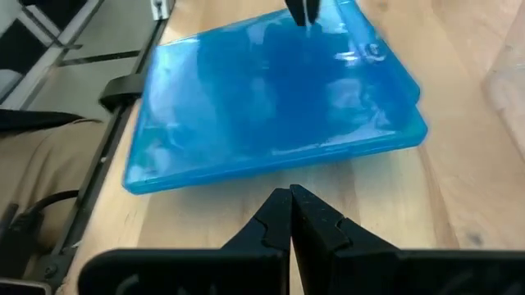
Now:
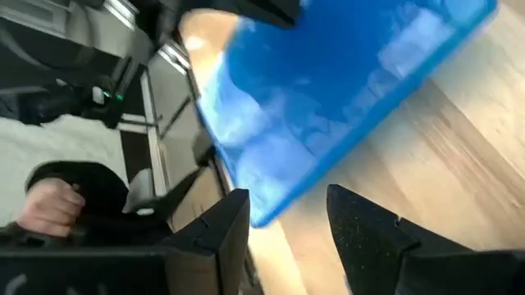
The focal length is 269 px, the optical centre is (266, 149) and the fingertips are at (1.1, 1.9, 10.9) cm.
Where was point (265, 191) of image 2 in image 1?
[163, 163]
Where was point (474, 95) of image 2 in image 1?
[371, 194]
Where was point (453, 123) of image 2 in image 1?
[347, 204]
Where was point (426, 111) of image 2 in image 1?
[335, 183]
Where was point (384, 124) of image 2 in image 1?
[299, 173]
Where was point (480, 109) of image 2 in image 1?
[369, 206]
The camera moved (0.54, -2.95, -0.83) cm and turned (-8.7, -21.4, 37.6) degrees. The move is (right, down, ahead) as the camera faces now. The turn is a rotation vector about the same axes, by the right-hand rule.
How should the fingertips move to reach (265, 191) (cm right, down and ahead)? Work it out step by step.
Match in image 1: (163, 163)
Lens distortion: small
With the camera's turn undone = (163, 163) rotated by (8.7, 21.4, -37.6) degrees = (277, 150)
Parallax in y = 150 − 191 = -41 px
Pixels from centre = 150 − 149 = 1 px
Depth = (focal length × move down − pixels from centre × move ahead) / parallax = (269 × (-2.95) − 1 × (-0.83)) / (-41) = (-793.55 − (-0.83)) / (-41) = -792.72 / (-41) = 19.3 cm
Right of the camera = (x − centre x) × depth / focal length = (265 − 266) × 19.3 / 269 = -0.1 cm
Down from the camera = (y − centre y) × depth / focal length = (191 − 149) × 19.3 / 269 = 3.0 cm
From the fingertips = (right, down, depth) − fingertips = (-0.1, 3.0, 19.3) − (1.1, 1.9, 10.9) = (-1.2, 1.1, 8.4) cm
Between the fingers? no
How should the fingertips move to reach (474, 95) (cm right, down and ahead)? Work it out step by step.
Match in image 1: (371, 194)
Lens distortion: small
With the camera's turn undone = (371, 194) rotated by (8.7, 21.4, -37.6) degrees = (501, 30)
Parallax in y = 30 − 95 = -65 px
Pixels from centre = 30 − 149 = -119 px
Depth = (focal length × move down − pixels from centre × move ahead) / parallax = (269 × (-2.95) − (-119) × (-0.83)) / (-65) = (-793.55 − 98.77) / (-65) = -892.32 / (-65) = 13.7 cm
Right of the camera ≈ 10.8 cm
Down from the camera ≈ -2.8 cm
From the fingertips = (right, down, depth) − fingertips = (10.8, -2.8, 13.7) − (1.1, 1.9, 10.9) = (9.7, -4.7, 2.8) cm
Between the fingers? no
